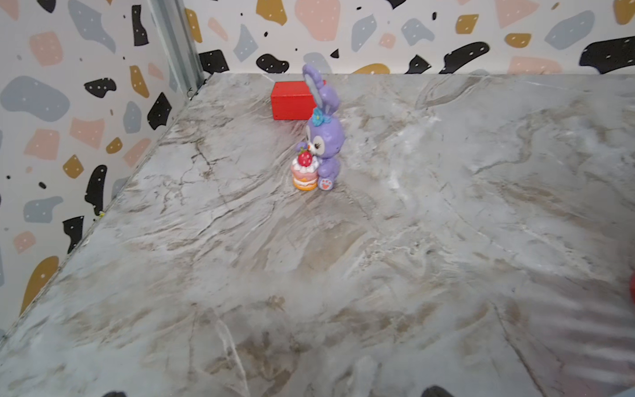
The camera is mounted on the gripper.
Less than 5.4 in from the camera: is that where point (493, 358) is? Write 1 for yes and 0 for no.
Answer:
0
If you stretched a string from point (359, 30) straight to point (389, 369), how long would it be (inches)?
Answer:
I'd say 14 in.
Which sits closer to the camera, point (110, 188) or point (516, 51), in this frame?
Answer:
Point (110, 188), by the look of it.
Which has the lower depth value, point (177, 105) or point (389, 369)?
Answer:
Point (389, 369) is closer to the camera.
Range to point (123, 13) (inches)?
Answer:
Approximately 14 in.
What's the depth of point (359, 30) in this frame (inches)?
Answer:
16 in.
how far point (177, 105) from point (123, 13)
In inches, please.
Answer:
About 5 in apart.
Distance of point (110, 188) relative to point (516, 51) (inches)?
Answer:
Just about 19 in.
